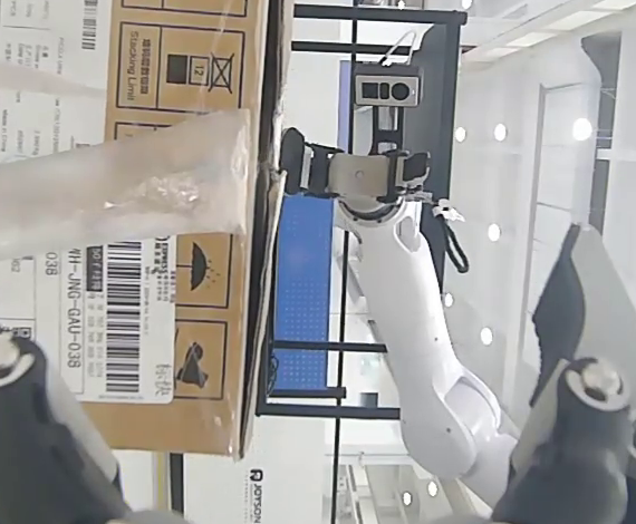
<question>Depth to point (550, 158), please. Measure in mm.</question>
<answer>5990 mm</answer>
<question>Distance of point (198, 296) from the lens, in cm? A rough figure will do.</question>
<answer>21 cm</answer>
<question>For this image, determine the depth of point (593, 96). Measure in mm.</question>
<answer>5748 mm</answer>
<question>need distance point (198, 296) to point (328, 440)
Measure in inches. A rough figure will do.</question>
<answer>142 in</answer>
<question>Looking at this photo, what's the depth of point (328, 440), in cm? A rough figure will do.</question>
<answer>362 cm</answer>
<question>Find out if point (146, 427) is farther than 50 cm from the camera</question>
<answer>no</answer>
